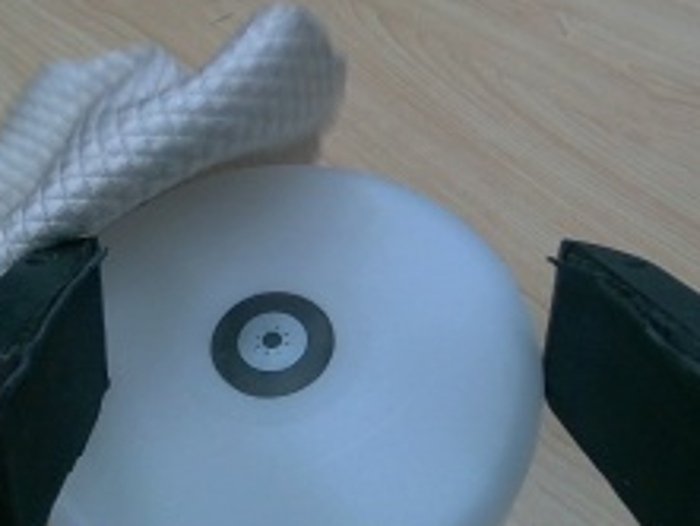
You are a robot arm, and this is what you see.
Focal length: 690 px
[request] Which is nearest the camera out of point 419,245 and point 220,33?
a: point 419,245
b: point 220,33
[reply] a
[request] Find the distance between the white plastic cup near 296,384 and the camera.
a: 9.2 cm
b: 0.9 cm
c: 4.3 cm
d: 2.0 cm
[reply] a
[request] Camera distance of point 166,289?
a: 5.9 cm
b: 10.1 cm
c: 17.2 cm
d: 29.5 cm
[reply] b
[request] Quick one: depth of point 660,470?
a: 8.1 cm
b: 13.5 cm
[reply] a
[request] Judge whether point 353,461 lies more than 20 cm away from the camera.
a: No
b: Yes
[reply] a
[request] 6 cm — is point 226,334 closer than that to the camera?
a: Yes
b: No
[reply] b
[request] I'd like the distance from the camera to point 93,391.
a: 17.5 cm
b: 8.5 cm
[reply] b
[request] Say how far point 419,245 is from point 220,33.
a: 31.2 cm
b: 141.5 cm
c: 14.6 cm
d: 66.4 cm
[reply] a
